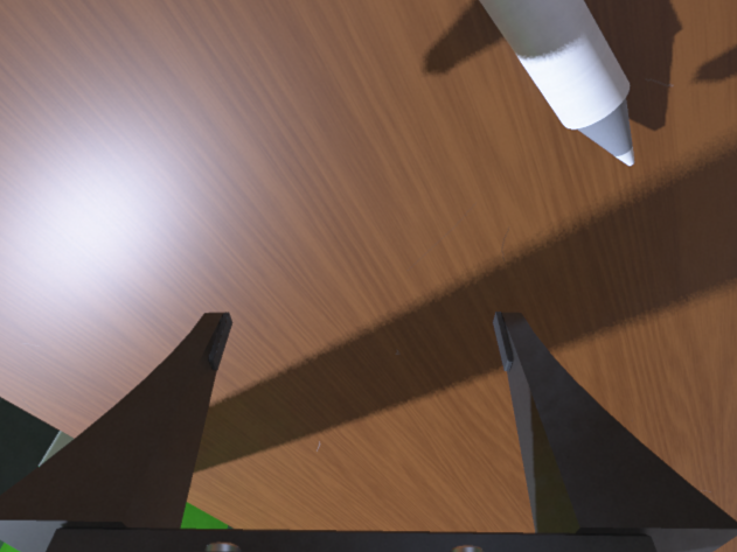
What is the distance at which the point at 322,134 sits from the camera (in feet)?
0.474

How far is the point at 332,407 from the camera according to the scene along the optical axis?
250 millimetres

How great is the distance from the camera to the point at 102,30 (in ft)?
0.420

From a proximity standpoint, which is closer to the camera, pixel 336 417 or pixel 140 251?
pixel 140 251

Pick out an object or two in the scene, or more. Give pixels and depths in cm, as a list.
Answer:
- marker [569,64]: 11.0 cm

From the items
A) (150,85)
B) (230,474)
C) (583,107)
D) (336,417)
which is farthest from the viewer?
(230,474)

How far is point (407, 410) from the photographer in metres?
0.247

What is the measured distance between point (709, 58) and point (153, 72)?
0.509ft

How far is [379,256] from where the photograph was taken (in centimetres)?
17.6

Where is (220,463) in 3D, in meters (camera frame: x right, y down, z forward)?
(-0.098, 0.125, 0.303)

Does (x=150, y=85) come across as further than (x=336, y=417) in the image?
No

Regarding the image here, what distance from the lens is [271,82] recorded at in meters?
0.134

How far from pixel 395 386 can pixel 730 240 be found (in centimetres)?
15.1

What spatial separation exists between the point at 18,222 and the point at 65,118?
0.056 metres

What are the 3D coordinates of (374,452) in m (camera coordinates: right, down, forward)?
(0.004, 0.108, 0.280)

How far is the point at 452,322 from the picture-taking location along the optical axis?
199mm

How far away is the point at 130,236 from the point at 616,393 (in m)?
0.231

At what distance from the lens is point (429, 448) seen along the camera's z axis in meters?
0.273
